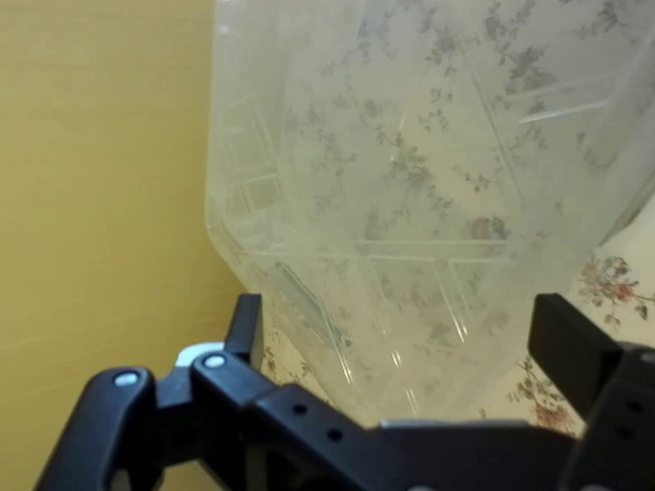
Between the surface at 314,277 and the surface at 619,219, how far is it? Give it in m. approx. 0.508 m
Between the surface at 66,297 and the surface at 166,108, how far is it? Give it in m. approx. 0.437 m
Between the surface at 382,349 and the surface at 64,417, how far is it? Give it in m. approx. 0.817 m
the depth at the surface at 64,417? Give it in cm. approx. 114.9 cm
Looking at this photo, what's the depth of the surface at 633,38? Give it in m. approx. 0.462 m
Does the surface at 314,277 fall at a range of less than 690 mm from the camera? no
